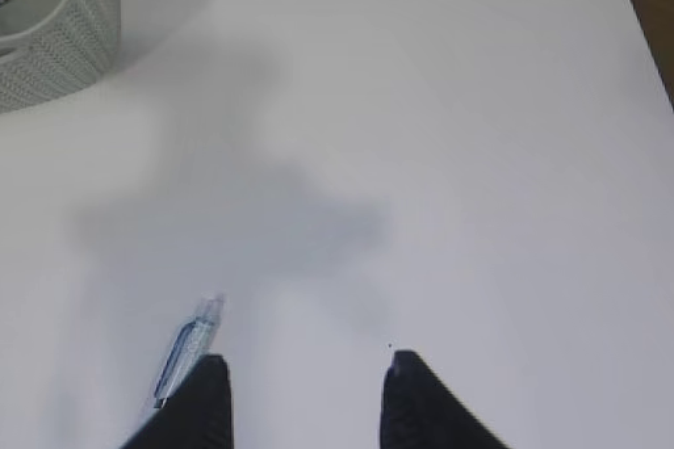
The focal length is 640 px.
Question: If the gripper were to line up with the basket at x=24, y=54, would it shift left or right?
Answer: left

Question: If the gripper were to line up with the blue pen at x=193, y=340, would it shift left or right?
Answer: left

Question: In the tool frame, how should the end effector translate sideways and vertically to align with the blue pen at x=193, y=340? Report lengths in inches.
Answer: left: 2.2, down: 4.9

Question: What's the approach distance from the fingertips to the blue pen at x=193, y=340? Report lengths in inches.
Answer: 7.8

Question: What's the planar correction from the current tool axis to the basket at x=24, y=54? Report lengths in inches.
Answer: left: 5.1, up: 0.9

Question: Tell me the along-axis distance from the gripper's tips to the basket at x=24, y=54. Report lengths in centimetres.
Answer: 22.5

